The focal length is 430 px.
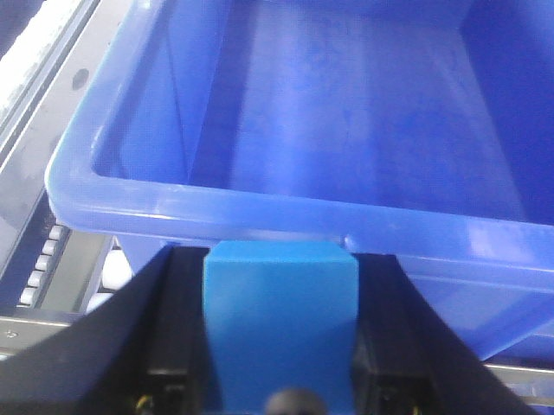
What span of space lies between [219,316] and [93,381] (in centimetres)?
3.4

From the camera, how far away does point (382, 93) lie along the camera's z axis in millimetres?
485

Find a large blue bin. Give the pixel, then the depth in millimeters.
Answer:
[260, 203], 177 millimeters

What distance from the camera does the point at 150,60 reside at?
0.797ft

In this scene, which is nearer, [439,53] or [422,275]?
[422,275]

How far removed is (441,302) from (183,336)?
0.607ft

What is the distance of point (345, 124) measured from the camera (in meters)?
0.448

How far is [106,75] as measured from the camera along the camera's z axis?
0.214 metres

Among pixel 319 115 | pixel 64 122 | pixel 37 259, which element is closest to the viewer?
pixel 37 259

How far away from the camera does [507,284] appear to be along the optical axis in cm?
17.8

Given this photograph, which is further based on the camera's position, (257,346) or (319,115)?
(319,115)

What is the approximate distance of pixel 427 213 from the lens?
7.17 inches

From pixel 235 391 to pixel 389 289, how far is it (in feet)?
0.136

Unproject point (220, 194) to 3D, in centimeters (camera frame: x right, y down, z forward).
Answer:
(-1.9, 0.3, 17.7)

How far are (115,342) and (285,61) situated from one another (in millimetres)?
467

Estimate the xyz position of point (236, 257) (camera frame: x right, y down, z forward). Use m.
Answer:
(-0.007, 0.015, 0.093)

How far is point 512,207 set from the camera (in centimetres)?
40.1

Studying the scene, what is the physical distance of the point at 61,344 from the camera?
0.236ft

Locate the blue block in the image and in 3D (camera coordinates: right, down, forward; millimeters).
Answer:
(279, 320), at (3, 29, 93)
